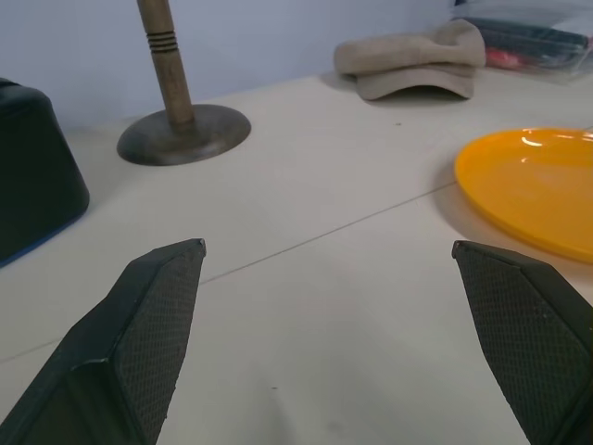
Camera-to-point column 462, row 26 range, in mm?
The range from the camera to point column 462, row 26 is 554 mm.
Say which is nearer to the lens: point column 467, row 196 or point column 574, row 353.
Between point column 467, row 196 and point column 574, row 353, the one that comes first in depth is point column 574, row 353.
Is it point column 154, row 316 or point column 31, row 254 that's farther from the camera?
Of point column 154, row 316 and point column 31, row 254, the one sitting further away is point column 31, row 254.
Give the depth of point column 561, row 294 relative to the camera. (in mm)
The distance between the camera and point column 561, row 294 comes out to 69 mm.
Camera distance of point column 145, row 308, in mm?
The distance between the lens and point column 145, row 308 is 65 mm.
